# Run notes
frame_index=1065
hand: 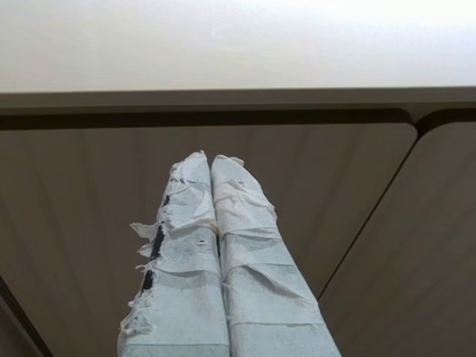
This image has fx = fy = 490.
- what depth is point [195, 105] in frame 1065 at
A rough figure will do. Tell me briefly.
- Point [195, 105] in frame 1065 sits about 37 centimetres away.
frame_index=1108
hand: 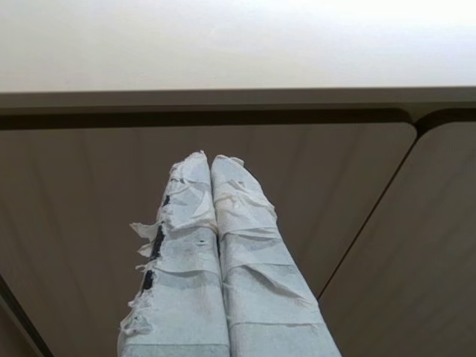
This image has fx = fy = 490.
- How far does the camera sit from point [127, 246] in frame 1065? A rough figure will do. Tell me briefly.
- 52 centimetres from the camera.
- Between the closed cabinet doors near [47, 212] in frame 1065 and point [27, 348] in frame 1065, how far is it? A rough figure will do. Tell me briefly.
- Estimated: 48 centimetres.
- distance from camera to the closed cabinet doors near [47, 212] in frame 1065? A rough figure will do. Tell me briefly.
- Looks like 45 centimetres.
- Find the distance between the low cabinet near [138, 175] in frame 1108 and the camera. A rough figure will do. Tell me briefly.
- The low cabinet near [138, 175] in frame 1108 sits about 42 centimetres away.
